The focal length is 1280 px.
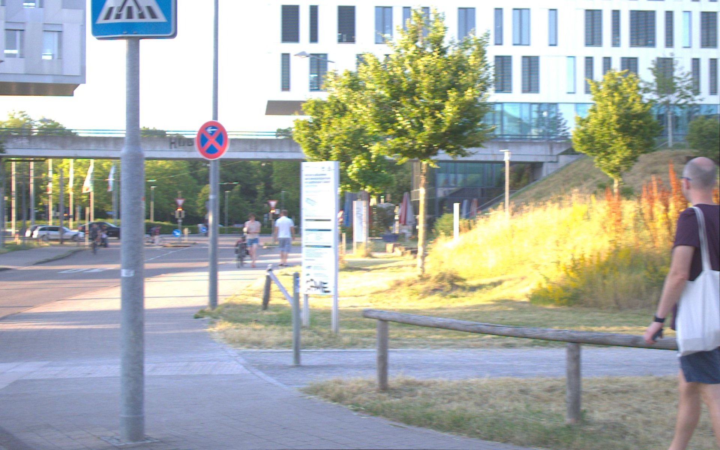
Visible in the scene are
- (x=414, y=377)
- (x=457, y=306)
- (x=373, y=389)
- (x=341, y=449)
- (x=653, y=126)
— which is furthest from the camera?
(x=653, y=126)

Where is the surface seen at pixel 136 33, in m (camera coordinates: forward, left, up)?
(8.56, 1.47, 1.24)

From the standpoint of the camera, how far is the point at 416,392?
1094cm

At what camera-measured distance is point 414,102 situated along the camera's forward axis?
24093 mm

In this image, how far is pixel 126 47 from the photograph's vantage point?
8.60m

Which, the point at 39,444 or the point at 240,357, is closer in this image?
the point at 39,444

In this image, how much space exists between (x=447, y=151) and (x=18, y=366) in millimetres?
11734

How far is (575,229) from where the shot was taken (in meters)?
30.8

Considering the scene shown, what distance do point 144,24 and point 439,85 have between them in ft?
49.1

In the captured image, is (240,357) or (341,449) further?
(240,357)

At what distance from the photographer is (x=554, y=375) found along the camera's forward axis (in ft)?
41.3

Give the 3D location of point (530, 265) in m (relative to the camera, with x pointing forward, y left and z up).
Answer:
(26.26, -3.54, -0.91)

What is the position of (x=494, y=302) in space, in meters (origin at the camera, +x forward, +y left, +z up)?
(22.34, -2.38, -1.41)

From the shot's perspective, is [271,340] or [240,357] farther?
[271,340]

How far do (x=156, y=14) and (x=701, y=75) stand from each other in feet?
240

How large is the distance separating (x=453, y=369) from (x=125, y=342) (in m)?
4.65

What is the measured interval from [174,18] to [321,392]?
12.0 ft

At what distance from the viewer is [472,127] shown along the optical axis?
77.8 feet

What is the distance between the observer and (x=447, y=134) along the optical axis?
2353cm

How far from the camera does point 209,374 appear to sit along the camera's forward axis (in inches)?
497

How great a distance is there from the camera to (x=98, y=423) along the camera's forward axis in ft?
32.3

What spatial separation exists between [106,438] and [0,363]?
556 cm

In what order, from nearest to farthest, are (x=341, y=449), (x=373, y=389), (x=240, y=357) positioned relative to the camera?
(x=341, y=449) < (x=373, y=389) < (x=240, y=357)
